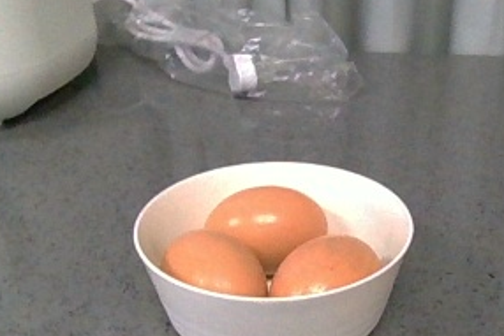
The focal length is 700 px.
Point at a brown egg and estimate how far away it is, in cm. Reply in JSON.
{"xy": [328, 262], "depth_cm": 28.3}
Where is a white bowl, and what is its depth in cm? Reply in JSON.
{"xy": [286, 333], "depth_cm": 27.1}
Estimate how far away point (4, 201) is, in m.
0.427
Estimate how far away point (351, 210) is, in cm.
34.6
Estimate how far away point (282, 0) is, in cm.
70.3
